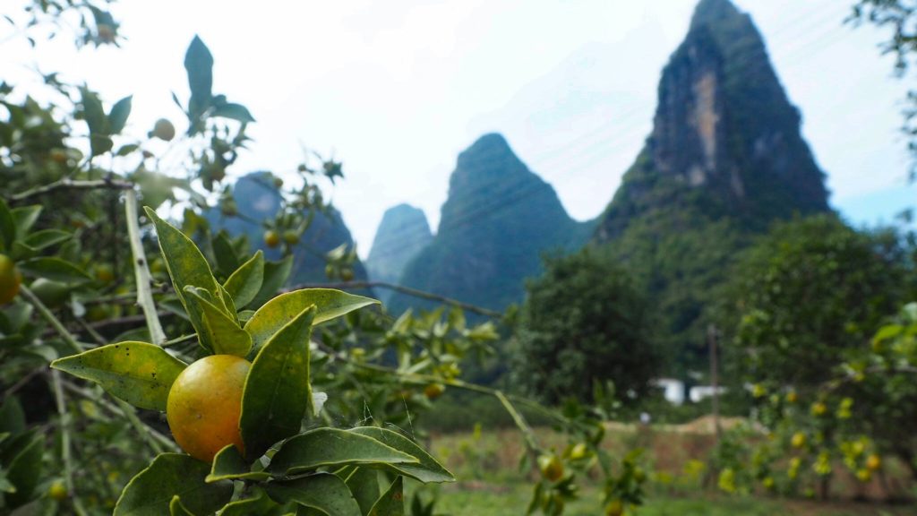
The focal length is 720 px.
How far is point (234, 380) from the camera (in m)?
0.232
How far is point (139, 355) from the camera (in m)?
0.238
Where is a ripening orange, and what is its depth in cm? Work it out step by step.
Pixel: (208, 405)
Edges: (192, 456), (223, 355)
Apparent span = sqrt((223 - 192)**2 + (456 - 355)**2) = 106 px
True span ~ 3.4 cm
Distance = focal length * true span / apparent span = 720 * 3.4 / 106 = 23.1 cm
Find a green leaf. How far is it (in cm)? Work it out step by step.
Pixel: (333, 451)
Edges: (274, 453), (415, 457)
Apparent span = sqrt((415 - 274)**2 + (457 - 453)**2) = 141 px
True span ~ 4.3 cm
Distance = focal length * true span / apparent span = 720 * 4.3 / 141 = 22.0 cm
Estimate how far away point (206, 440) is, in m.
0.229
